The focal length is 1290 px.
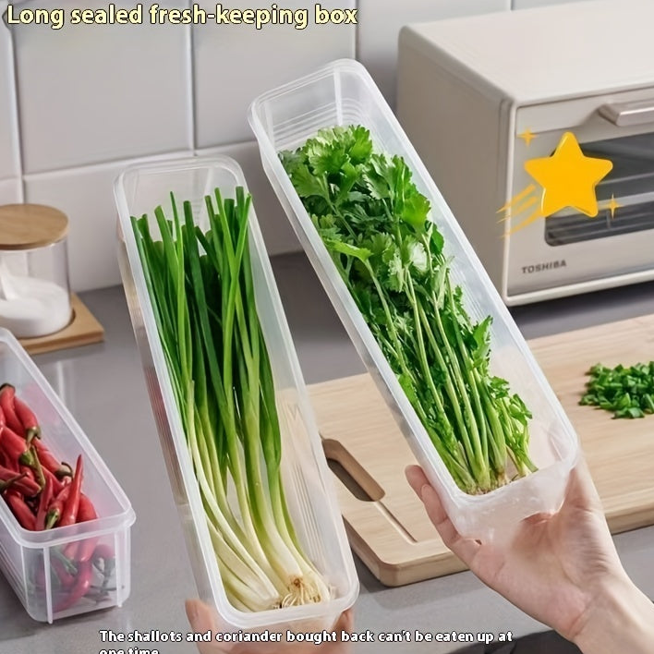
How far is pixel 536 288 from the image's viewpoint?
152 cm

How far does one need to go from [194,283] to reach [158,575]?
10.7 inches

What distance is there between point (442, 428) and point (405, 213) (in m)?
0.18

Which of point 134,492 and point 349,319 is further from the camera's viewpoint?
point 134,492

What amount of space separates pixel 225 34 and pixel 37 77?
230mm

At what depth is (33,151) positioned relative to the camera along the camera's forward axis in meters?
1.48

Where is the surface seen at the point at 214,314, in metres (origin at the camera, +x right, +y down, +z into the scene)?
(-0.09, -0.01, 1.08)

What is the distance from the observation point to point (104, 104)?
150 centimetres

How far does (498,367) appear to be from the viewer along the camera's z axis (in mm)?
1091

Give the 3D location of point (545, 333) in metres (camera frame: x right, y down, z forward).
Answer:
(0.26, 0.01, 1.53)

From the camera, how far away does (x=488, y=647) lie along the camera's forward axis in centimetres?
108

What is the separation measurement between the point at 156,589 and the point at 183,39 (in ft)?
2.23

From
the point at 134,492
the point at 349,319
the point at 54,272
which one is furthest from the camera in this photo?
the point at 54,272

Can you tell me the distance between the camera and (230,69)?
155 cm

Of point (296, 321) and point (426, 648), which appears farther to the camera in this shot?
point (296, 321)

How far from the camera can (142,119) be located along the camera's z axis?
1.53 meters

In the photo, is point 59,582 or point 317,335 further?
point 317,335

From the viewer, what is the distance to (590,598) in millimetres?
1002

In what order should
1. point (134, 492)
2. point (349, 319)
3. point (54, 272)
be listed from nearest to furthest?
point (349, 319) → point (134, 492) → point (54, 272)

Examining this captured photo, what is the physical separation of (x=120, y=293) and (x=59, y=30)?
34 cm

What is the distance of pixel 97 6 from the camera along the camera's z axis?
1448 millimetres

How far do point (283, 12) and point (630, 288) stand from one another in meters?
0.55

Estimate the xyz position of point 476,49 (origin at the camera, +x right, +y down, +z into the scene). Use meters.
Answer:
(0.18, -0.33, 1.53)
